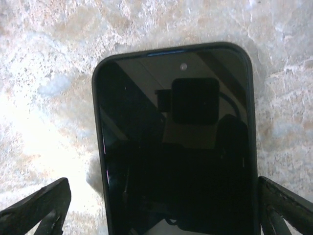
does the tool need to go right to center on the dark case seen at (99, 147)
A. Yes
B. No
B

